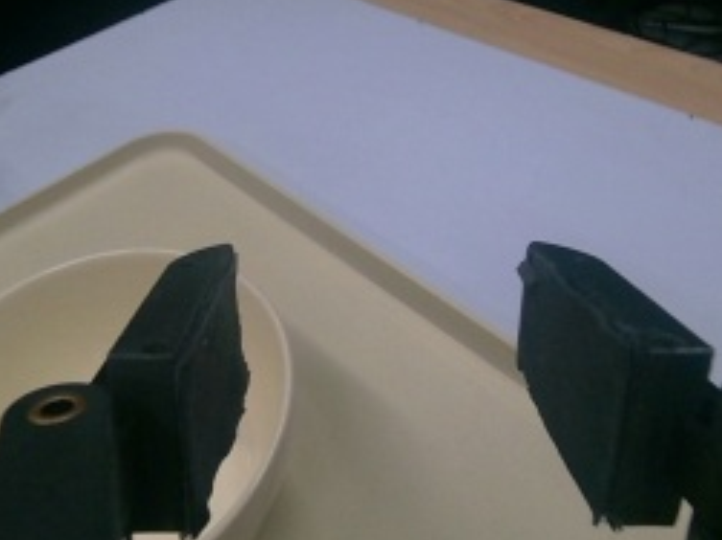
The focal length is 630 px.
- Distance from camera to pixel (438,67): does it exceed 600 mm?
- no
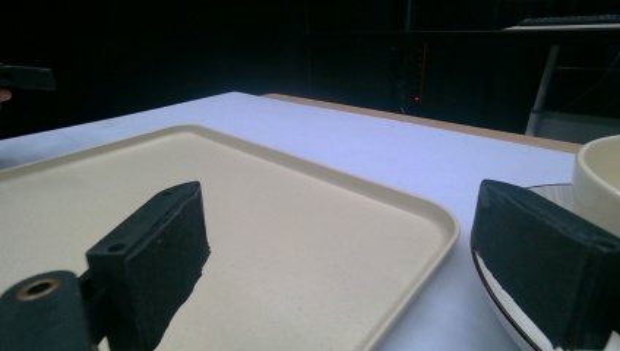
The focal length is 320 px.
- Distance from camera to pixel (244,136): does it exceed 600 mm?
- no
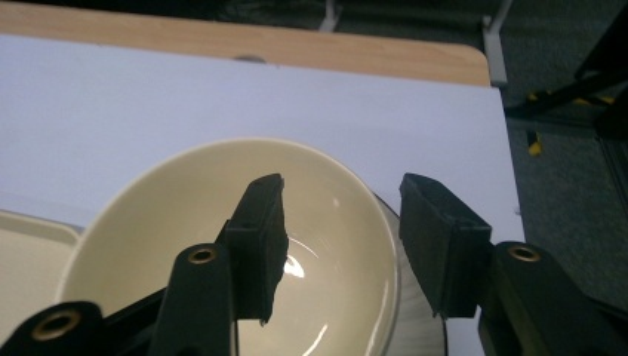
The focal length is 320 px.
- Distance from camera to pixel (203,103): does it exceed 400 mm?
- no
